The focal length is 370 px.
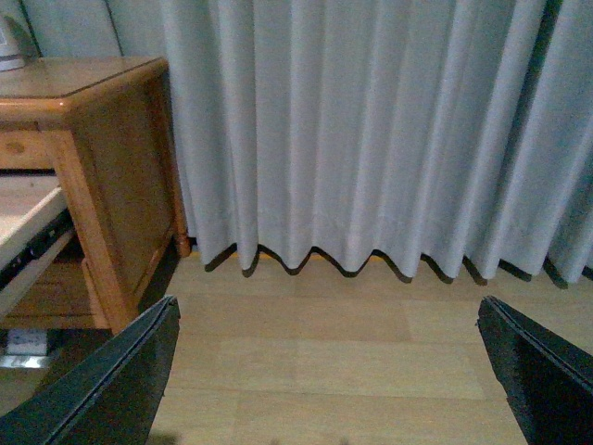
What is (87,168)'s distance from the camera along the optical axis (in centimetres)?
49.8

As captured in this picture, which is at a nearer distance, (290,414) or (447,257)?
(290,414)

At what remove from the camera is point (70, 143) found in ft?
1.539

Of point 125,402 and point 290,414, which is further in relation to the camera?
point 290,414

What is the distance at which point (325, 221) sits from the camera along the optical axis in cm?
91.1

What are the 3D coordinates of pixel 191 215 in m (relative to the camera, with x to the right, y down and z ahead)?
(-0.267, -0.029, 0.935)

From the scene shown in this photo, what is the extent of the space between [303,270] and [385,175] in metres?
0.327

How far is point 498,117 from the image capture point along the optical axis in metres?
0.705

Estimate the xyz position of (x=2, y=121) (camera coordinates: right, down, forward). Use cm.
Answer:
(-37.3, -13.3, 46.3)

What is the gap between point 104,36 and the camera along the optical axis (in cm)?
75.7

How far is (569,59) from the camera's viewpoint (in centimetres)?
68.7

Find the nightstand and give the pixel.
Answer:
(102,138)

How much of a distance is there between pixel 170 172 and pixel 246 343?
42.8 centimetres

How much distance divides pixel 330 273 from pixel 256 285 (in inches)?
7.66

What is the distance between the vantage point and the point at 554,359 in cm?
7.5

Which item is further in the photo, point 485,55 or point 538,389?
point 485,55

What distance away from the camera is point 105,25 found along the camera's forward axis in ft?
2.450

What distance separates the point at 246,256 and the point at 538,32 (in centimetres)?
75.2
